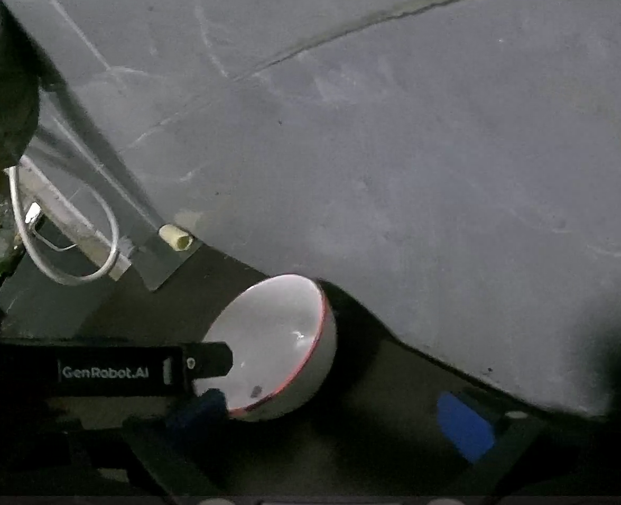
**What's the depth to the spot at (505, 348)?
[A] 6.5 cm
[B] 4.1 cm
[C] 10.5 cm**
[C]

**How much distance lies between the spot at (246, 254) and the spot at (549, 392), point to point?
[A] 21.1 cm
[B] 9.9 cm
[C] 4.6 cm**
[A]

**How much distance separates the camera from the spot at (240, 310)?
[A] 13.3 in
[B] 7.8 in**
[B]

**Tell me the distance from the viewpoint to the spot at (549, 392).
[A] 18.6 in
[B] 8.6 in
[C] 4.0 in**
[C]

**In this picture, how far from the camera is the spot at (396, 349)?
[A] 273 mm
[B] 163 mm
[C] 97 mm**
[B]

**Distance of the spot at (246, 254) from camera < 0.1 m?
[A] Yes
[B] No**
[B]

